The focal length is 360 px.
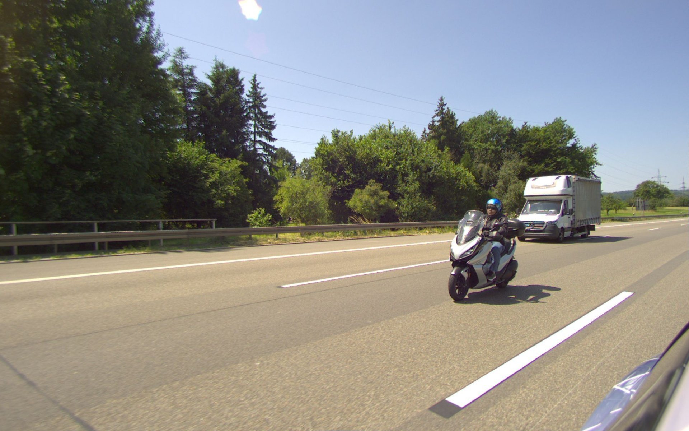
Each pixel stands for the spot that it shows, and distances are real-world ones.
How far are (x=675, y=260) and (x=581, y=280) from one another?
5862 millimetres

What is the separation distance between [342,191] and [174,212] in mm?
12362

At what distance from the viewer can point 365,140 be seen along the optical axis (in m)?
28.8

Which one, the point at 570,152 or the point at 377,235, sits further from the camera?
the point at 570,152

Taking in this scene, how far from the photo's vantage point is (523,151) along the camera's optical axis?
179 feet

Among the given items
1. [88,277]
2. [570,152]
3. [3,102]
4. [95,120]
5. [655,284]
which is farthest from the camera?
[570,152]

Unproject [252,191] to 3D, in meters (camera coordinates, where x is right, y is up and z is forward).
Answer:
(-6.79, 1.47, 27.67)

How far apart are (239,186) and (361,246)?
48.6 feet

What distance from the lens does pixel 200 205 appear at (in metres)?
25.1

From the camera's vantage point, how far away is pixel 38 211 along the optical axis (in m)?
13.0

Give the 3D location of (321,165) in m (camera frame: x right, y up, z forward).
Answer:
(-1.50, 3.58, 28.88)

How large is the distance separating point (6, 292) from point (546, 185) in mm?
20420

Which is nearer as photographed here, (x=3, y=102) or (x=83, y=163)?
(x=3, y=102)

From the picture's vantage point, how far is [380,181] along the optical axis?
93.3ft

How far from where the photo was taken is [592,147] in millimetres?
55705

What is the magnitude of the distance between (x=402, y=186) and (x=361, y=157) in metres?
3.85

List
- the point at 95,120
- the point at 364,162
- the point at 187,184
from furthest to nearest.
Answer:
the point at 364,162 → the point at 187,184 → the point at 95,120

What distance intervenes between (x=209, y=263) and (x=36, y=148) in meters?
8.30

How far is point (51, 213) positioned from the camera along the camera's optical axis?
1271 centimetres

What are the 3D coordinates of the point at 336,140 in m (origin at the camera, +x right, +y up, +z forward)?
(-0.26, 5.49, 28.72)

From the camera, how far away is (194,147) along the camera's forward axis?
1029 inches

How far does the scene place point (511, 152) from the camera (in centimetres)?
5410

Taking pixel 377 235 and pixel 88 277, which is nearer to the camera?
pixel 88 277
